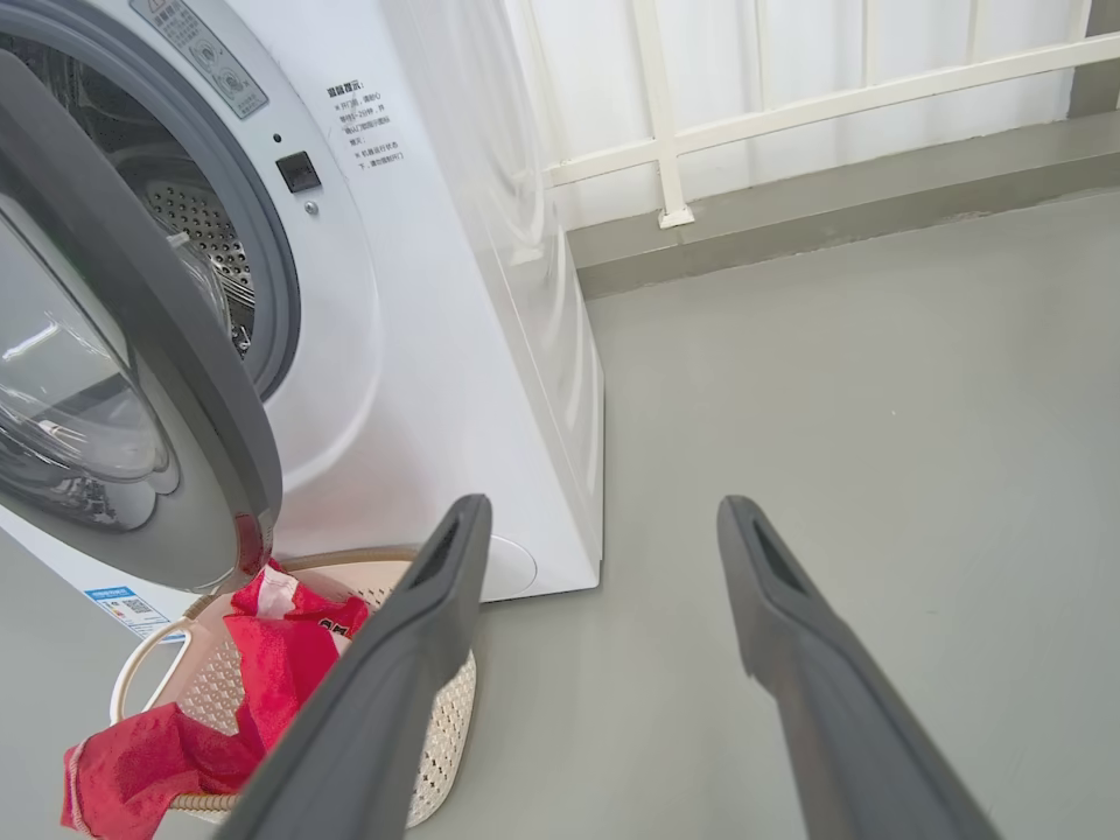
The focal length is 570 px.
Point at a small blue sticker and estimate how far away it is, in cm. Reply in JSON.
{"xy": [120, 603], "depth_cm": 68.6}
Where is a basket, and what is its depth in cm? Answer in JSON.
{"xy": [205, 690], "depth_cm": 57.2}
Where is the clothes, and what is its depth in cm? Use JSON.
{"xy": [271, 678], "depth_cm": 51.9}
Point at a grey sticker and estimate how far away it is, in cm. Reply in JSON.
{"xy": [200, 53], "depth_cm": 33.8}
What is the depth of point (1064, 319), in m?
0.82
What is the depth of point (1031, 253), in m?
0.98
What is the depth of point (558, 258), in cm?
73.4
